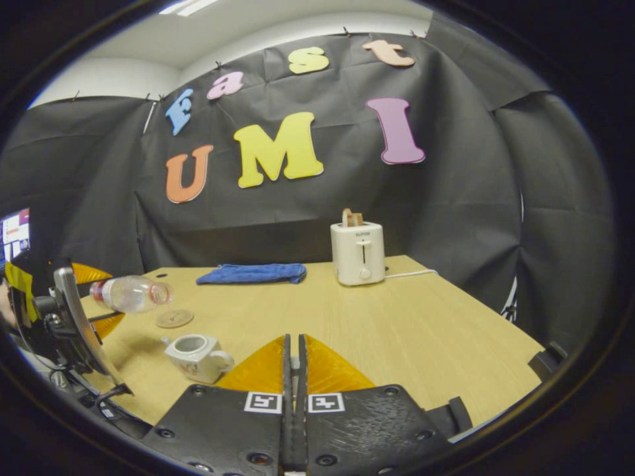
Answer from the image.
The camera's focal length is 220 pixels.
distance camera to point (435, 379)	6 inches
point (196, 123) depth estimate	33 inches
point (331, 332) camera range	12 inches
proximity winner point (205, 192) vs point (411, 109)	Point (411, 109)
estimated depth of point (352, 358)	9 inches
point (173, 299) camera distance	18 inches
